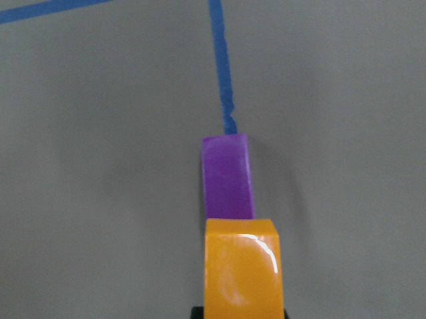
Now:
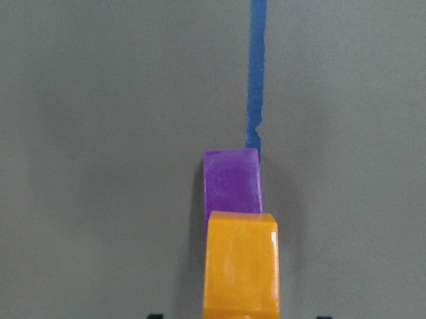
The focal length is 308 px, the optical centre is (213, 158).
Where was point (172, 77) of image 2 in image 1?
[156, 84]
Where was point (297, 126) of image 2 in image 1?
[265, 106]
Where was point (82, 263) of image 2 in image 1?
[109, 247]
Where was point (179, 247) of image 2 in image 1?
[184, 223]
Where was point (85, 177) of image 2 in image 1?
[100, 177]
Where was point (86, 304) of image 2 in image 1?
[118, 280]
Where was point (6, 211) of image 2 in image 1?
[44, 214]
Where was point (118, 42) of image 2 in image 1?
[108, 63]
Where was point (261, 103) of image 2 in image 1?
[232, 92]
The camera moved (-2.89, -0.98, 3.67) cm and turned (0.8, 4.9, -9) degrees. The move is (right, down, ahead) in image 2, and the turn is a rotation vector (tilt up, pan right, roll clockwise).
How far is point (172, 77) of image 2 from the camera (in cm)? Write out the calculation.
Same point in image 1: (156, 84)
Lens distortion: small
Without the rotation = (156, 84) rotated by (-0.8, -4.9, 9) degrees = (141, 77)
Parallax in x = 141 − 172 = -31 px
Pixels from centre = 141 − 213 = -72 px
Depth = (focal length × move right − pixels from centre × move ahead) / parallax = (308 × (-2.89) − (-72) × 3.67) / (-31) = (-890.12 − (-264.24)) / (-31) = -625.88 / (-31) = 20.2 cm
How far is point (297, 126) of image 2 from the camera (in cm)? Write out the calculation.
Same point in image 1: (265, 106)
Lens distortion: small
Without the rotation = (265, 106) rotated by (-0.8, -4.9, 9) degrees = (245, 118)
Parallax in x = 245 − 297 = -52 px
Pixels from centre = 245 − 213 = 32 px
Depth = (focal length × move right − pixels from centre × move ahead) / parallax = (308 × (-2.89) − 32 × 3.67) / (-52) = (-890.12 − 117.44) / (-52) = -1007.56 / (-52) = 19.4 cm
